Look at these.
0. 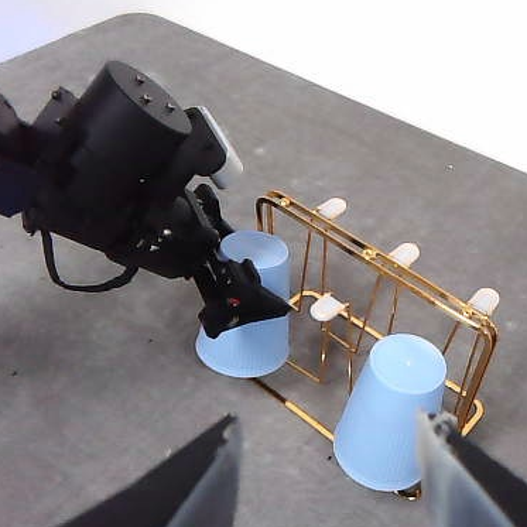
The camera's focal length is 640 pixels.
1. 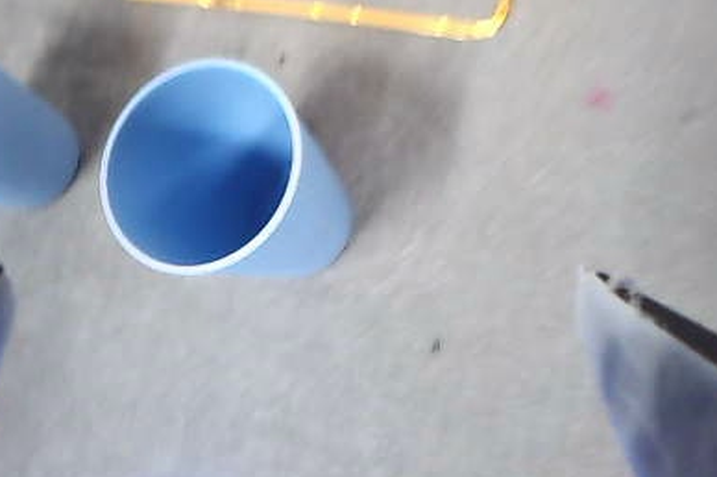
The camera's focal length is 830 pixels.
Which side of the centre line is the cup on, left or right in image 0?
Right
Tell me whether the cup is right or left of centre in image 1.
Left
